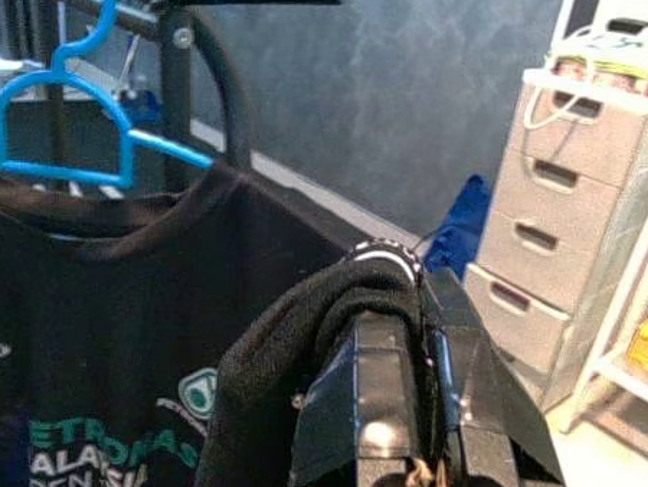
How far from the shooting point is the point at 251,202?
0.305 metres

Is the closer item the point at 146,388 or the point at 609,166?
the point at 146,388

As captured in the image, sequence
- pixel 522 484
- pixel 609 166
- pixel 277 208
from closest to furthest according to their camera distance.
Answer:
pixel 522 484, pixel 277 208, pixel 609 166

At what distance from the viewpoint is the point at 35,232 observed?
0.313 m

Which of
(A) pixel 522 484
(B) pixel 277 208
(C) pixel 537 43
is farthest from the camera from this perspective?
(C) pixel 537 43

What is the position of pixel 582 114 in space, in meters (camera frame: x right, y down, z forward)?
(0.485, -0.242, 1.058)

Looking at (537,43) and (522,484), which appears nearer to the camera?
(522,484)

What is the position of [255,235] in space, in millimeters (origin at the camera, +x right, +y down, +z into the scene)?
(-36, -4, 306)

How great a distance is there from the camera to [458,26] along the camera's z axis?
5.250ft

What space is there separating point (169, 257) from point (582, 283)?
96.2 cm

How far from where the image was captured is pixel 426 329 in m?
0.087

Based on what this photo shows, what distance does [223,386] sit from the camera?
107 millimetres

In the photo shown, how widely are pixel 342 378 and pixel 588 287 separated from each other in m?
1.132

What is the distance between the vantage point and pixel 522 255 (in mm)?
1167

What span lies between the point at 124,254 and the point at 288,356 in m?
0.240

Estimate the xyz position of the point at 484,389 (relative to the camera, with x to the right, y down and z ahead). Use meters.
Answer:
(0.020, 0.018, 0.072)

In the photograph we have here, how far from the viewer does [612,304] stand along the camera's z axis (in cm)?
110.1

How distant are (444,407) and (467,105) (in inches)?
64.66

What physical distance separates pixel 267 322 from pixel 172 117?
0.264 metres

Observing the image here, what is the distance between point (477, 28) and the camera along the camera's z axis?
1560 mm

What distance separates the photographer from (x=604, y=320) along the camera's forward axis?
119.7 centimetres

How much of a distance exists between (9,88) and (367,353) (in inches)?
10.85

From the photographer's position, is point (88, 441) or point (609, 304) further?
point (609, 304)
